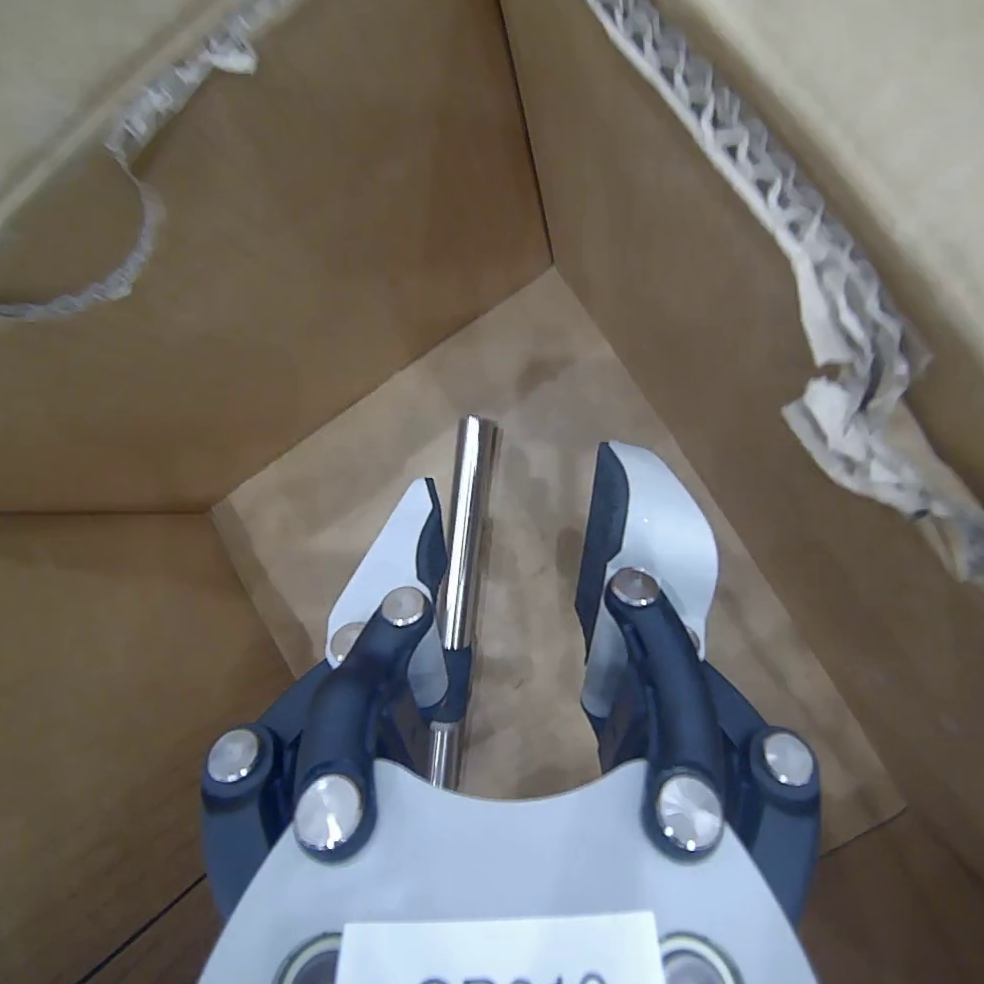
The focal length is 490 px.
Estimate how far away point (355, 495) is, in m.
0.24
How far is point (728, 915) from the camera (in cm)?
5.4
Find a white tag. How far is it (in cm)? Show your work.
Location: (502, 954)
Opposite edges: (342, 950), (660, 950)
Apparent span = 660 − 342 = 318 px
Real span ≈ 3.5 cm
Distance = focal length × real span ÷ apparent span = 490 × 3.5 ÷ 318 = 5.4 cm
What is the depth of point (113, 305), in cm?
12.2
